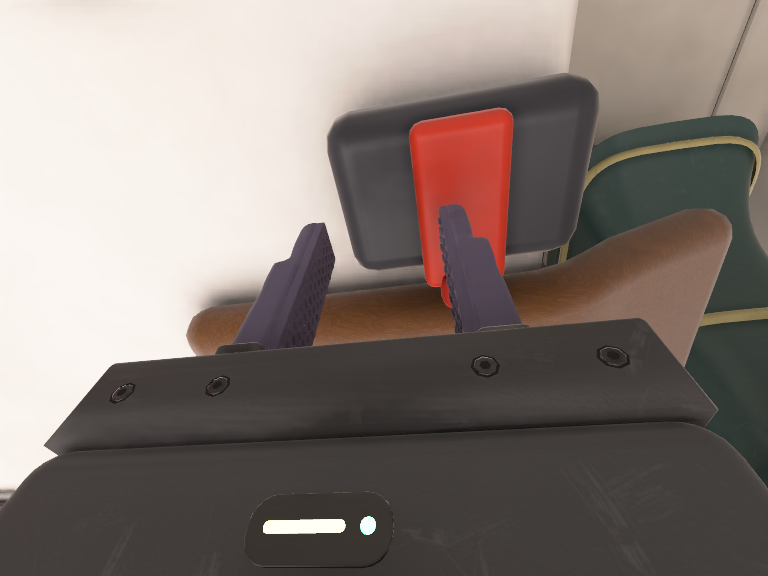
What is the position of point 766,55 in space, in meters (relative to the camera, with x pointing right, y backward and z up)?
(0.863, -0.768, 0.525)

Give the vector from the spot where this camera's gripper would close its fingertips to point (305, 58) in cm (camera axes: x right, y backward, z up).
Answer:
(-4.2, -3.1, 9.9)

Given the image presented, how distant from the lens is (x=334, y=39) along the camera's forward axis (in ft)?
0.58

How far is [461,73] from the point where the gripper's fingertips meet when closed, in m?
0.11

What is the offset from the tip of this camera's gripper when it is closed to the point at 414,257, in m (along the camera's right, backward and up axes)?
(0.018, -0.045, -0.006)

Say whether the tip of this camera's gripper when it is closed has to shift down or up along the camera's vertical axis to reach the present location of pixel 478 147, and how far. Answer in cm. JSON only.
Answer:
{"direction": "up", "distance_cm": 3.7}

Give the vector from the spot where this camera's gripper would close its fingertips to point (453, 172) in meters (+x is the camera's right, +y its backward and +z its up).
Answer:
(0.031, -0.003, 0.029)

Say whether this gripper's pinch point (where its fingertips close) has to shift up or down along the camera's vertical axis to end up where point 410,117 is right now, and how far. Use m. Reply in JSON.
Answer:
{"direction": "up", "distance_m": 0.054}

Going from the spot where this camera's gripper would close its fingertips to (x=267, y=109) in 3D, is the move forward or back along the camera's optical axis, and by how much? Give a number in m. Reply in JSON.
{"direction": "forward", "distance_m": 0.047}

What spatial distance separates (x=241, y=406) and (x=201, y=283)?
25.4 cm

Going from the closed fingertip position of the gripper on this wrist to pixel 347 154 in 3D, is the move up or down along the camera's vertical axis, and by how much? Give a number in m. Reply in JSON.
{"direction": "up", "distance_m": 0.039}

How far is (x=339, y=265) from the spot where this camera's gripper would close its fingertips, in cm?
11.9

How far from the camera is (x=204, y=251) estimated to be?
10.28 inches

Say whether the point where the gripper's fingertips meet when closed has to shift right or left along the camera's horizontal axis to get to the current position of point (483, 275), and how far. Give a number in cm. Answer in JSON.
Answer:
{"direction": "right", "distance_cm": 2.9}

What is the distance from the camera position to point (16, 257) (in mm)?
271

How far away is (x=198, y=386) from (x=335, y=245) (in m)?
0.19

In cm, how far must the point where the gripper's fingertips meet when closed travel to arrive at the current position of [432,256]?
4.2

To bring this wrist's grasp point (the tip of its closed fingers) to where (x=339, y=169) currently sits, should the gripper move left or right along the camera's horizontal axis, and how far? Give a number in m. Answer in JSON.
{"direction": "left", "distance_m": 0.022}

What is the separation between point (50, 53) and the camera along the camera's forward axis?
7.28 inches

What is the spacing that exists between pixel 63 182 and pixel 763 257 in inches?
37.88
